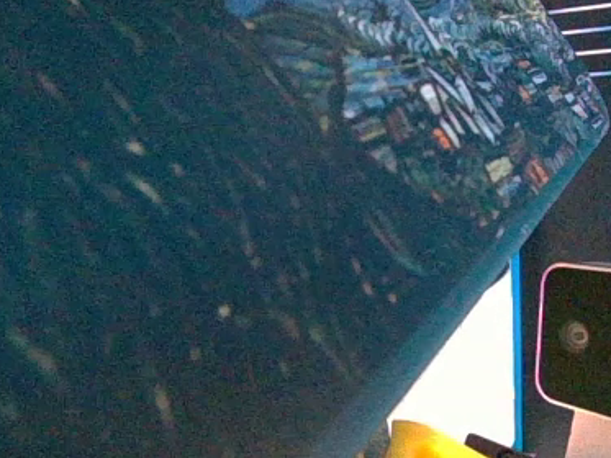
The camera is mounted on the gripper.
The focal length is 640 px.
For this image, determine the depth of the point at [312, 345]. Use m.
0.053
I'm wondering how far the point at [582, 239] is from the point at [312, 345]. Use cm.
56.8
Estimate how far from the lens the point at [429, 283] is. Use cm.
6.4
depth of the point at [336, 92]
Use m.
0.068
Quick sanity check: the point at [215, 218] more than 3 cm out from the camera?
Yes.
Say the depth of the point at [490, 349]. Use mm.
496
